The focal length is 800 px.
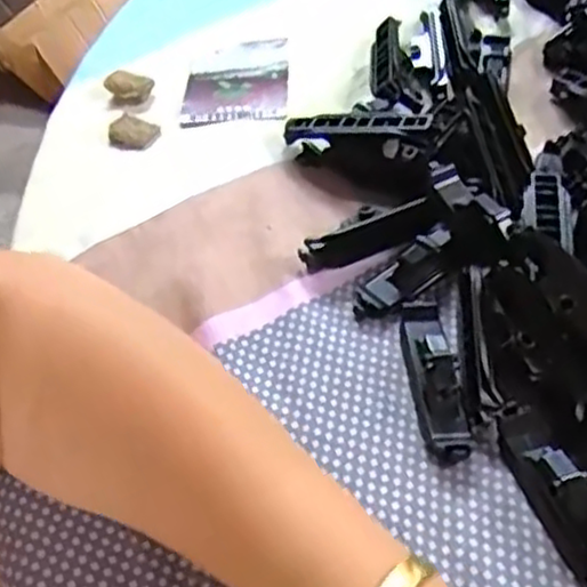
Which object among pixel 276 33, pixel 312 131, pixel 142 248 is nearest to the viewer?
pixel 142 248

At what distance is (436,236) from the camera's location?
0.377 meters

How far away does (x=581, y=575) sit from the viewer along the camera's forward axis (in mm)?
287

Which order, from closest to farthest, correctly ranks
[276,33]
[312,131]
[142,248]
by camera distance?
[142,248] → [312,131] → [276,33]

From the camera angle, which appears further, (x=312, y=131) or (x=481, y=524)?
(x=312, y=131)

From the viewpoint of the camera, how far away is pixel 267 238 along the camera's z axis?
0.394 meters

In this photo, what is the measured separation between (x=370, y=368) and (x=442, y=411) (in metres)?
0.039

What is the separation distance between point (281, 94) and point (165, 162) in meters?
0.079

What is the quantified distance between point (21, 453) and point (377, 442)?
14.0 centimetres

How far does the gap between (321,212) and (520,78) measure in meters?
0.163

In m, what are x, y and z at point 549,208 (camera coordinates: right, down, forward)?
(0.116, -0.038, 0.384)

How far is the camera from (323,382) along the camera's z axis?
341 millimetres

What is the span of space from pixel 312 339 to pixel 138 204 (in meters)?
0.156

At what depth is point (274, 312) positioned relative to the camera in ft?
1.199

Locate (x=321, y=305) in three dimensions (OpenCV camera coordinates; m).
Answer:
(0.012, 0.006, 0.371)

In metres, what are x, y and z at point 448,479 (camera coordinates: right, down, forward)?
(0.059, 0.073, 0.315)

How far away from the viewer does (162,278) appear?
36.6cm

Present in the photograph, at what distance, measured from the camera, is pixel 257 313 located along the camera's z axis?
36.4cm

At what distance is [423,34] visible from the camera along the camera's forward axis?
19.85 inches

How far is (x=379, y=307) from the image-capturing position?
0.365 metres

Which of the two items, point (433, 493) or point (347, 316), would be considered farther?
point (347, 316)

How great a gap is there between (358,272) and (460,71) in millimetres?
156

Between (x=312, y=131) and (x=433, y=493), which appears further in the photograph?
(x=312, y=131)
